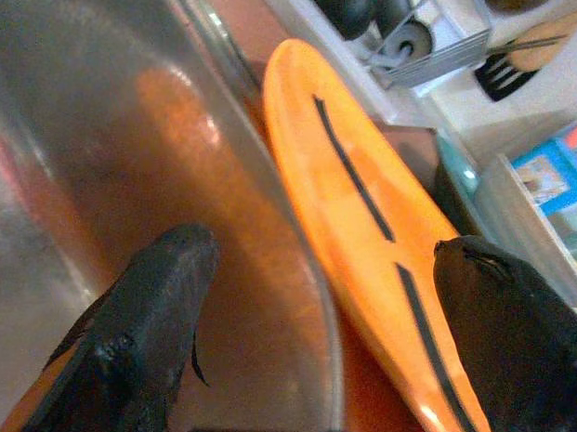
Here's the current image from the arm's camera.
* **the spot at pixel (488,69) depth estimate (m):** 0.65
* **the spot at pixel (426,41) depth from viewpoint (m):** 0.43
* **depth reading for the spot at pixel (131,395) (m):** 0.06
